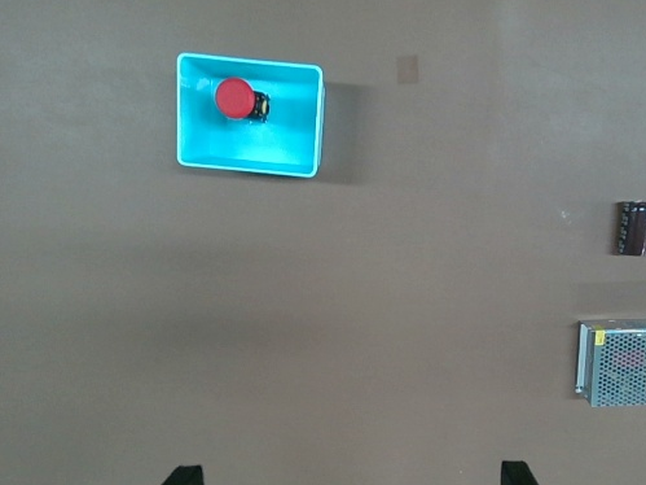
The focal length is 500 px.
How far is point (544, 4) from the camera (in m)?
0.533
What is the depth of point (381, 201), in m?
0.591
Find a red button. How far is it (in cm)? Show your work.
Pixel: (234, 94)
Opposite edges: (235, 78), (235, 118)
Apparent size = 118 − 78 = 40 px
True size ≈ 3.9 cm
Depth = focal length × true size ÷ apparent size = 500 × 3.9 ÷ 40 = 48.8 cm
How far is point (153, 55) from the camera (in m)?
0.552
